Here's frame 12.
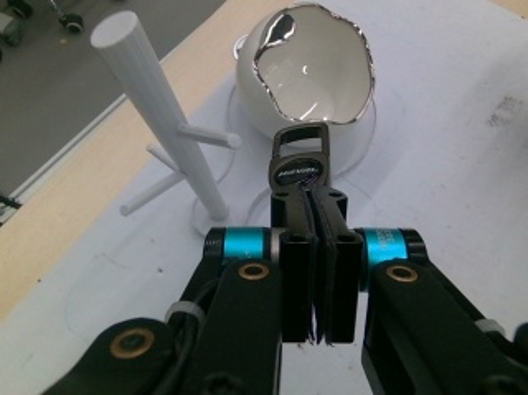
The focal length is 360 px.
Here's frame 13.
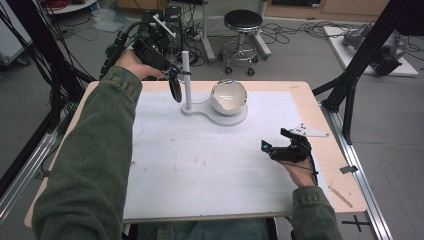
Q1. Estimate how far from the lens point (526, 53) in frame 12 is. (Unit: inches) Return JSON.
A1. {"result_in": 17.0}

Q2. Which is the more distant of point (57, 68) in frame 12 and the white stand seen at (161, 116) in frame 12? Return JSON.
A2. {"result": "point (57, 68) in frame 12"}

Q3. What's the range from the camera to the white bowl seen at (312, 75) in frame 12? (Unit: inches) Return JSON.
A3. {"result_in": 15.2}

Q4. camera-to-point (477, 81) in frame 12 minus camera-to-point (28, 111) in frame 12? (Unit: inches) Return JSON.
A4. {"result_in": -31.4}

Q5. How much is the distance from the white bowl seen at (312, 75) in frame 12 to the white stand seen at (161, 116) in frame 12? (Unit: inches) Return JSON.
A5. {"result_in": 9.4}

